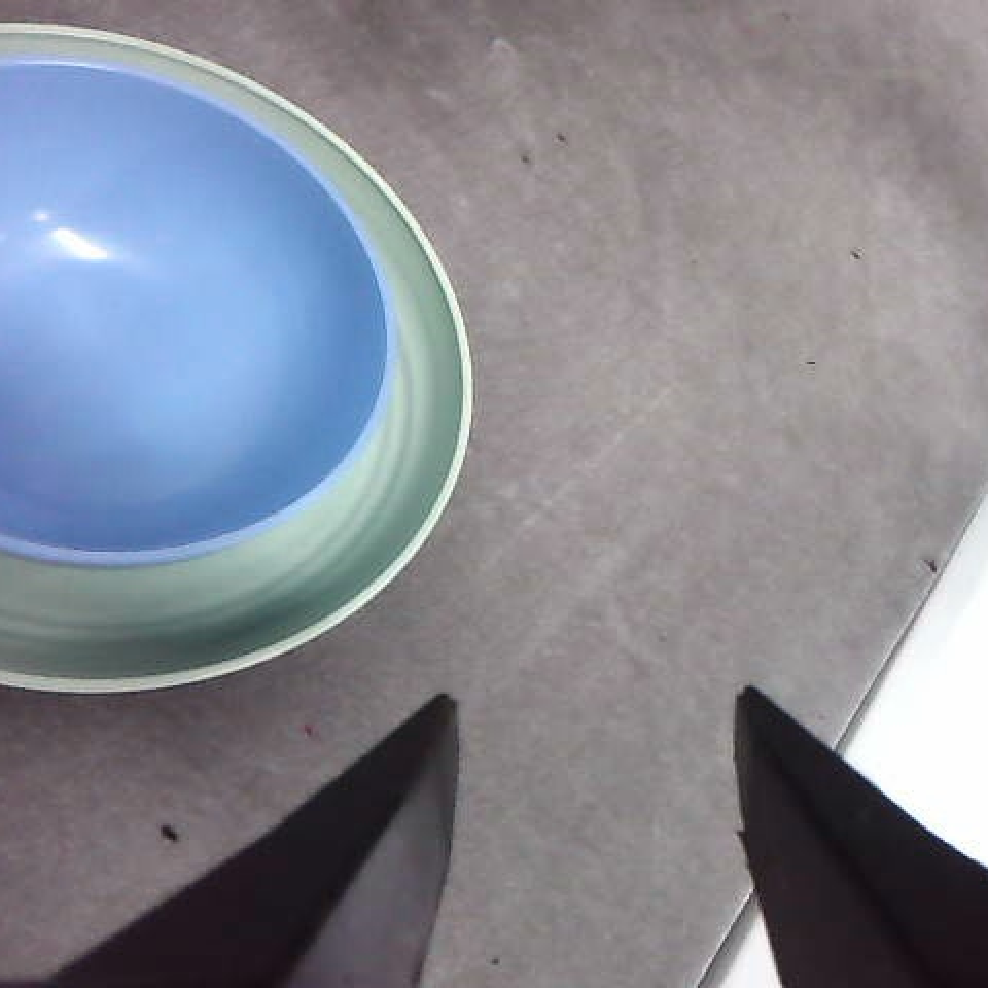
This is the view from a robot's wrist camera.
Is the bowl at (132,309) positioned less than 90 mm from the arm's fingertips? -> nope
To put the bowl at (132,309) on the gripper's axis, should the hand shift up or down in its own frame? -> up
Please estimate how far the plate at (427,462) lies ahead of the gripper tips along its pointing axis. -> 16.5 cm
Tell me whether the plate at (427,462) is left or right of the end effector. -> left
